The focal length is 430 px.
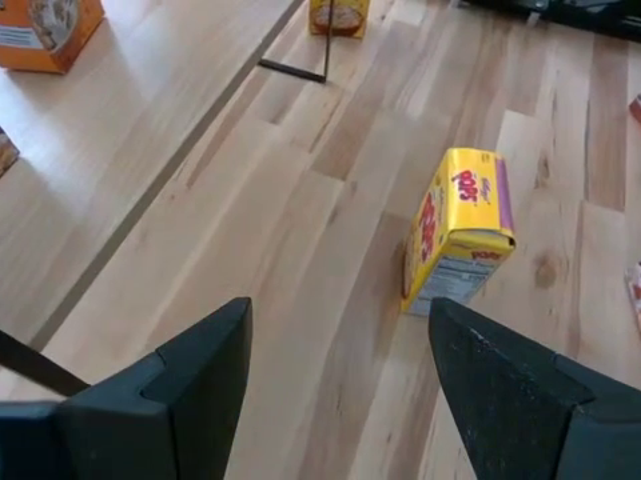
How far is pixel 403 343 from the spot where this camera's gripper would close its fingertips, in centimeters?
25.4

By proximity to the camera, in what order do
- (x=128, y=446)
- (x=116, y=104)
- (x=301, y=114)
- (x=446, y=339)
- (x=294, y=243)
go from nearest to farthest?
(x=128, y=446), (x=446, y=339), (x=116, y=104), (x=294, y=243), (x=301, y=114)

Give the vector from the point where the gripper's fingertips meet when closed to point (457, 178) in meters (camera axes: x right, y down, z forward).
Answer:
(0.080, -0.059, 0.167)

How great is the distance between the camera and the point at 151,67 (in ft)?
0.926

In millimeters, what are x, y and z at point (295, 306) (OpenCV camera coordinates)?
(-21, 55, 359)

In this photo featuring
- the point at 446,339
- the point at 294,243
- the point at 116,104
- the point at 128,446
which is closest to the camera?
the point at 128,446

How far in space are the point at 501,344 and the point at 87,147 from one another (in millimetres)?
245

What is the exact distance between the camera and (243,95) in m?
0.488

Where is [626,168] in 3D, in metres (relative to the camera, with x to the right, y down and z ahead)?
(0.323, -0.075, 0.462)

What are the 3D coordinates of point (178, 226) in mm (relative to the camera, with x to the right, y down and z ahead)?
(-131, -13, 393)

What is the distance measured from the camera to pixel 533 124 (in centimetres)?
49.0

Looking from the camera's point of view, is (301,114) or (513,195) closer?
(513,195)

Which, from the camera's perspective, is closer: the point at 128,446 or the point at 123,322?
the point at 128,446

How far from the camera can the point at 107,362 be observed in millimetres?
325

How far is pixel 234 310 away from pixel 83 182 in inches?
7.06

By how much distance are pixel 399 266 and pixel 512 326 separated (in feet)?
0.340

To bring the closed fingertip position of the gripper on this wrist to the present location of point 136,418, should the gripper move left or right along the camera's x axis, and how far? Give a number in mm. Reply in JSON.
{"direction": "left", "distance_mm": 28}

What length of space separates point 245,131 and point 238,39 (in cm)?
16.0

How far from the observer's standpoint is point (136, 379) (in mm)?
64

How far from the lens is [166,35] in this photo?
30.1 cm

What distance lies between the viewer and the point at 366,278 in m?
0.376

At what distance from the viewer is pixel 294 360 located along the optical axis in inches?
13.19

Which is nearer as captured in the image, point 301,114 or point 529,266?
point 529,266

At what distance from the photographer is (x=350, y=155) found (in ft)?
1.475

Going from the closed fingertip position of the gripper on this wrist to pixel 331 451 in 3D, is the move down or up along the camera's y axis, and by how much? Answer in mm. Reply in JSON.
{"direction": "down", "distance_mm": 130}

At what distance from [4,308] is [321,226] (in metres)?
0.260

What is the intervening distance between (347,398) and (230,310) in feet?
0.827
